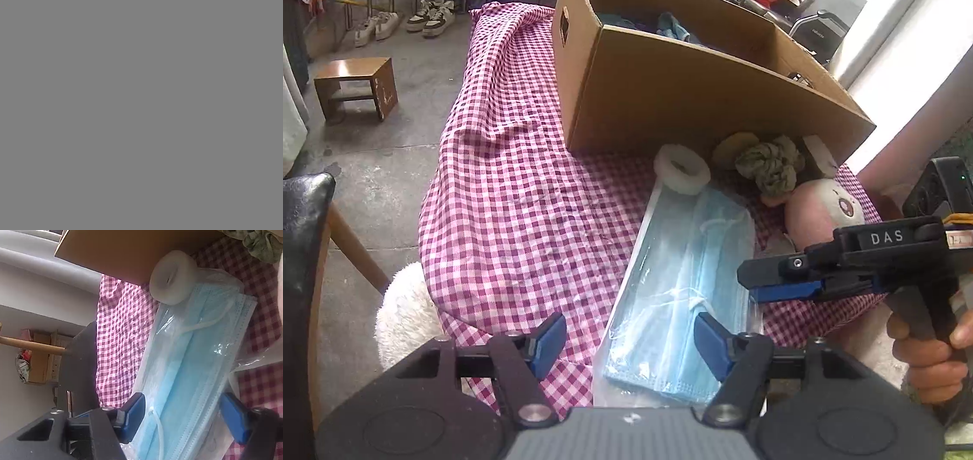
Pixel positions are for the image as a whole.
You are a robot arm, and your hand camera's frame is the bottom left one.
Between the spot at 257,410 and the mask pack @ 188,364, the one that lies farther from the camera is the mask pack @ 188,364.
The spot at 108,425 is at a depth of 9 cm.
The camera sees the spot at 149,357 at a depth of 25 cm.
